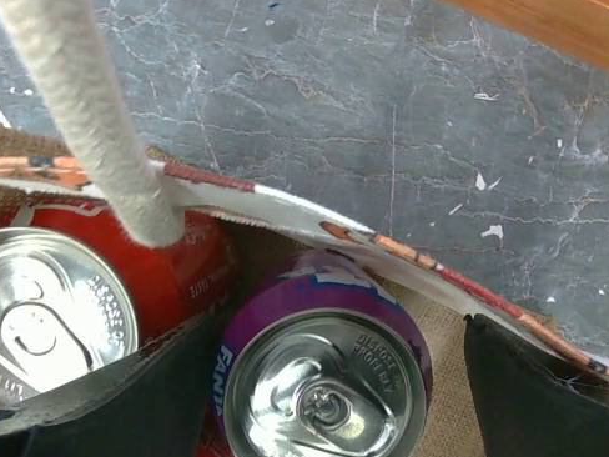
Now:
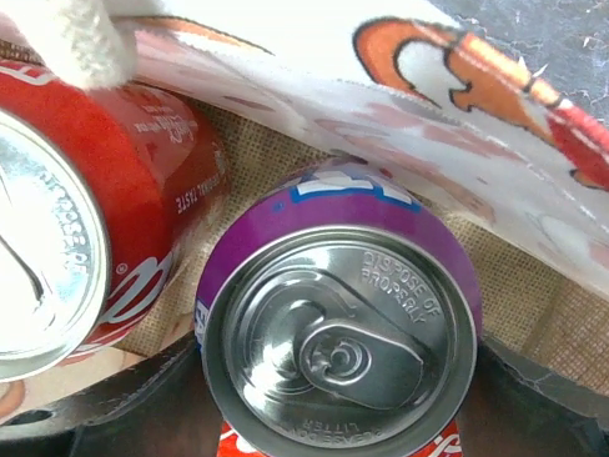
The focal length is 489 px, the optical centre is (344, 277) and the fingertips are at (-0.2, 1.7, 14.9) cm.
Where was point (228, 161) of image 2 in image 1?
[238, 252]
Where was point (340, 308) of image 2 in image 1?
[334, 369]
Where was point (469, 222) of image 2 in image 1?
[444, 306]
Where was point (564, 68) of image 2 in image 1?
[515, 180]
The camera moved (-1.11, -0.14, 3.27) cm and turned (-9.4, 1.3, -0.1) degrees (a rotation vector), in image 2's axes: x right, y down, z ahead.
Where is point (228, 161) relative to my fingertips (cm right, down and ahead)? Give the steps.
Same point in image 1: (238, 252)
Lens distortion: small
With the camera's turn undone = (238, 252) rotated by (9.4, -1.3, 0.1) degrees = (224, 170)
Shift in y = 170 − 161 = 9 px, too small to triangulate
Estimated depth ≈ 18.1 cm
Right of the camera = (x − centre x) × depth ÷ focal length = (228 − 344) × 18.1 ÷ 489 = -4.3 cm
Down from the camera = (y − centre y) × depth ÷ focal length = (161 − 277) × 18.1 ÷ 489 = -4.3 cm
From the fingertips = (right, down, depth) − fingertips = (-4.3, -4.3, 18.1) − (-0.2, 1.7, 14.9) = (-4.1, -6.0, 3.2) cm
Would closing now pinch that exact spot? no
